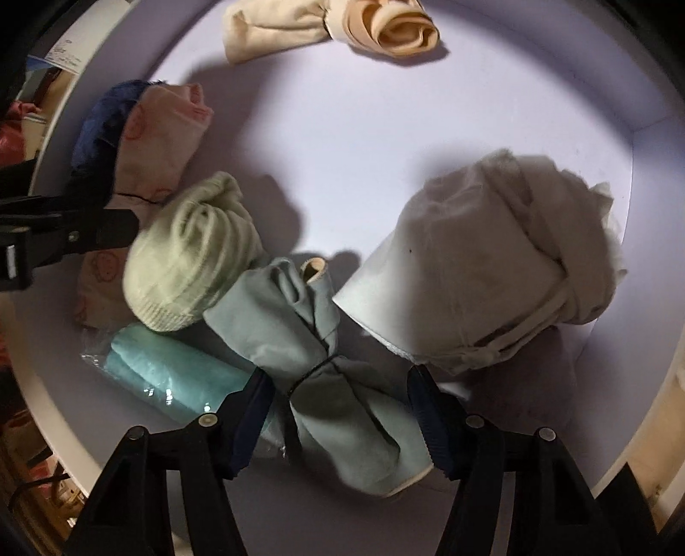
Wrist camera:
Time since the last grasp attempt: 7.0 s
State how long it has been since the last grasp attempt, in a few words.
7.0 s

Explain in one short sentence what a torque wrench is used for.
A torque wrench tightens bolts and nuts to a set torque.

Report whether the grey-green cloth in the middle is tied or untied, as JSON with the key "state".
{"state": "tied"}

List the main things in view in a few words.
Rolled cloths, plastic-wrapped packet, white container, black gripper

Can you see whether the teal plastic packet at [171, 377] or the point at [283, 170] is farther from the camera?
point at [283, 170]

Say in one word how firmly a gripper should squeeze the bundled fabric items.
Gently

